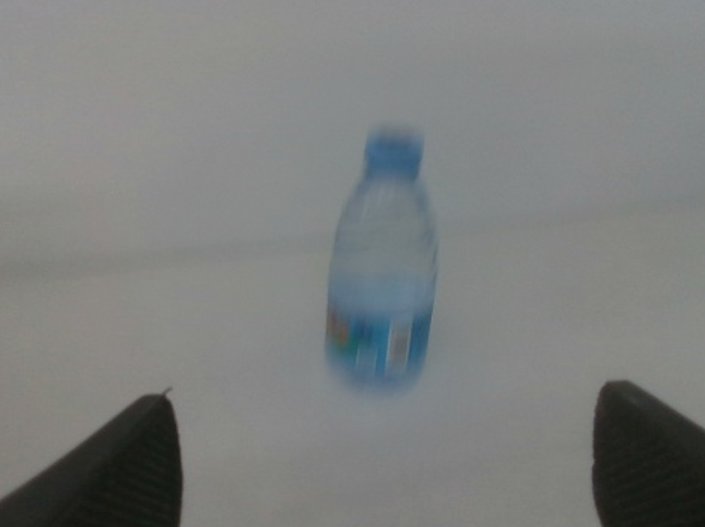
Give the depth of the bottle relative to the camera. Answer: That's 37.5 centimetres.
